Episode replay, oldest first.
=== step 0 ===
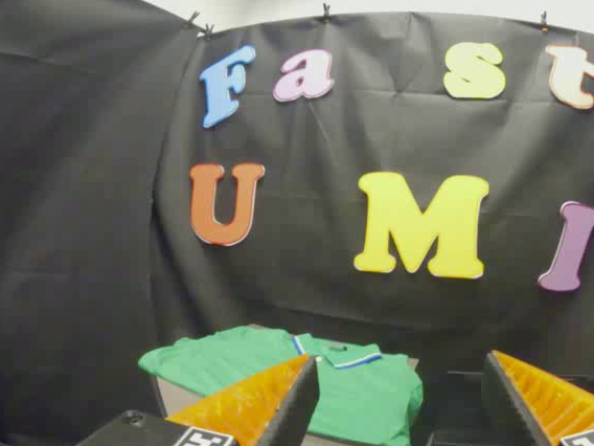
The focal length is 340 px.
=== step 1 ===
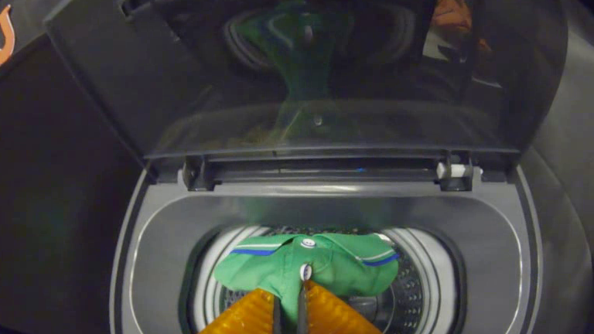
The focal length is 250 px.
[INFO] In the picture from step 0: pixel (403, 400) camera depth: 0.404 meters
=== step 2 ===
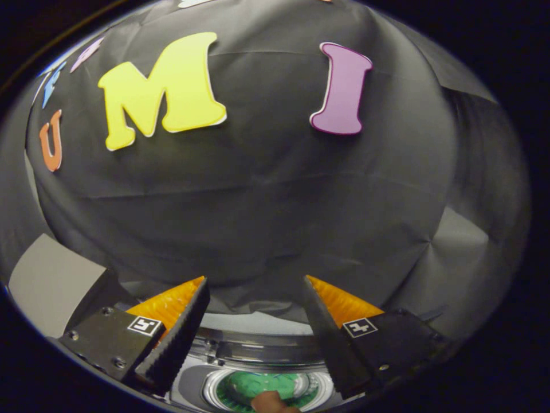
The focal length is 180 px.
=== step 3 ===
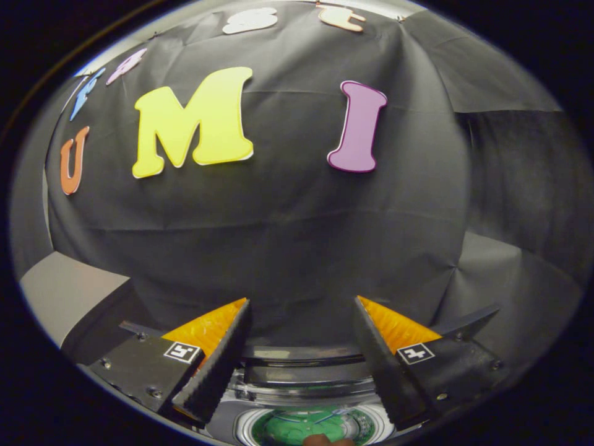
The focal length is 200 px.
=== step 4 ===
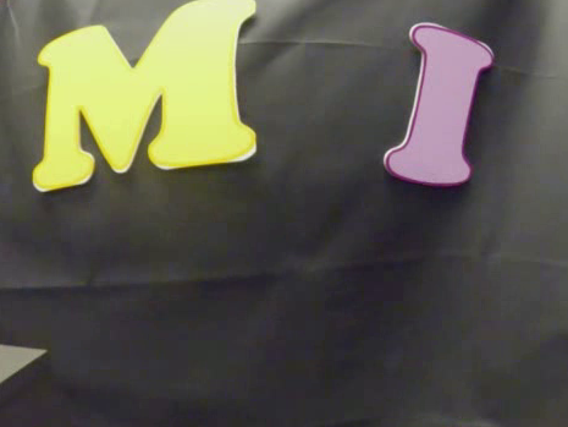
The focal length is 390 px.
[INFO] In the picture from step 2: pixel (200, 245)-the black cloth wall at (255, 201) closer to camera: the black cloth wall at (255, 201)
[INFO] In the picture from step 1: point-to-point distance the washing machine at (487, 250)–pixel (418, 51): 0.192 meters
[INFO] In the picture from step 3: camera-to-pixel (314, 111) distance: 0.400 meters
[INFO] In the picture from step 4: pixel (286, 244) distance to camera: 0.558 meters
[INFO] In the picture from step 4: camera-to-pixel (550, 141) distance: 0.488 meters
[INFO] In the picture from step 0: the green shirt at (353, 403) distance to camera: 0.400 meters
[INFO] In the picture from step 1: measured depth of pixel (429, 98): 0.146 meters
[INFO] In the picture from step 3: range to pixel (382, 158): 0.469 meters
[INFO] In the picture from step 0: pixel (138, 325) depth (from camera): 1.177 meters
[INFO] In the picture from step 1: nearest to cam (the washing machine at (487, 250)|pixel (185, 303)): the washing machine at (487, 250)
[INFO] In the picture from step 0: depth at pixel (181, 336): 1.292 meters
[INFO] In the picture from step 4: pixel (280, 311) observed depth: 0.574 meters
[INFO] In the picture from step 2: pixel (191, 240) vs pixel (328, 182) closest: pixel (328, 182)
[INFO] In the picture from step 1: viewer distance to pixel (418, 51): 0.121 meters
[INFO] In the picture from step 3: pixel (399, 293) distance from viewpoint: 0.555 meters
